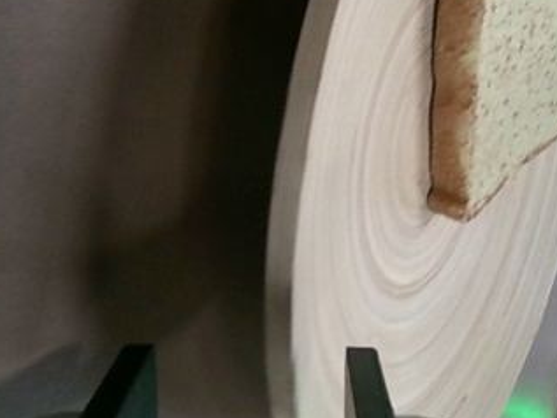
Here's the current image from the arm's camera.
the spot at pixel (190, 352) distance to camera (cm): 20.1
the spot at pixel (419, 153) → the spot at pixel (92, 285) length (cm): 14.2
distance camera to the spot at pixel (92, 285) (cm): 16.4
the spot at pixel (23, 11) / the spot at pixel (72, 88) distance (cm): 2.0
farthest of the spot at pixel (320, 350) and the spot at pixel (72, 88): spot at pixel (320, 350)
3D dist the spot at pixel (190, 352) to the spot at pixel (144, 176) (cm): 5.9
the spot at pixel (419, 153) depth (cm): 25.8
